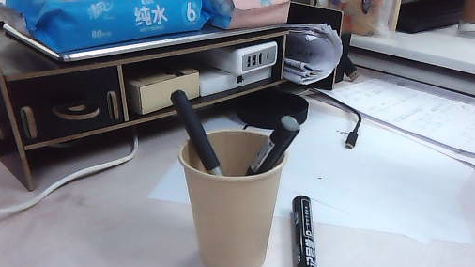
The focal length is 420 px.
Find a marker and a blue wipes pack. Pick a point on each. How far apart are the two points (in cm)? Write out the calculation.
Marker: pixel (305, 259), depth ≈ 31.8 cm
Blue wipes pack: pixel (80, 14), depth ≈ 38.5 cm
Offset in the image plane ≈ 28.7 cm
Depth offset = 38.5 - 31.8 = 6.7 cm
Distance = √(offset in the image plane² + depth offset²) = √(28.7² + 6.7²) = 29.5 cm
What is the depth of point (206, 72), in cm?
53.7
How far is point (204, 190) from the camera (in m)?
0.28
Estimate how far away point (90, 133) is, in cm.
42.6
